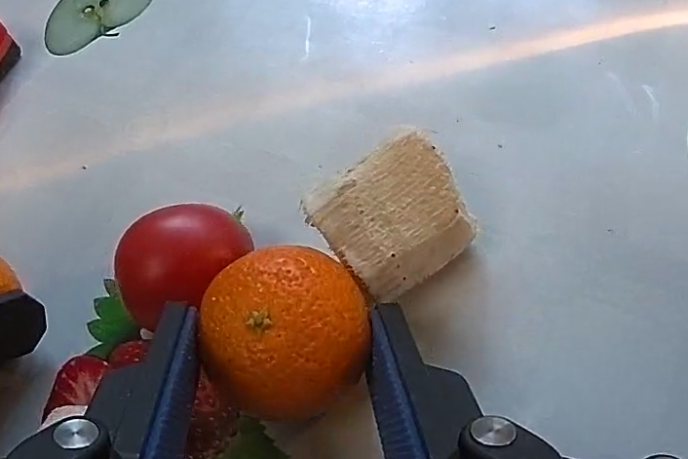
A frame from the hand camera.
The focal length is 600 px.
width (the orange near x=282, y=319): 33 mm
the orange near x=282, y=319/the tomato near x=168, y=257 farther from lens: the tomato
